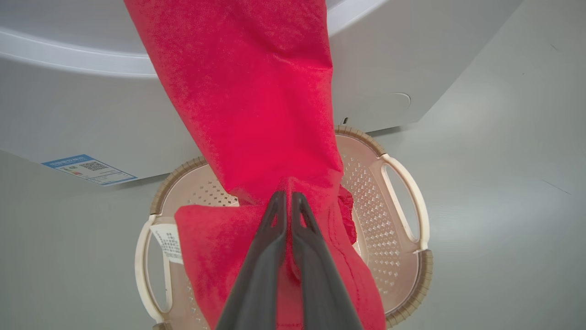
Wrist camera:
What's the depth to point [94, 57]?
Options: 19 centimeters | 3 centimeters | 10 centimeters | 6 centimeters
19 centimeters
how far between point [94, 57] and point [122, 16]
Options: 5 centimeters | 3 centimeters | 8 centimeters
5 centimeters
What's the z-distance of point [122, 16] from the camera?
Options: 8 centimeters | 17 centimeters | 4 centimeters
17 centimeters
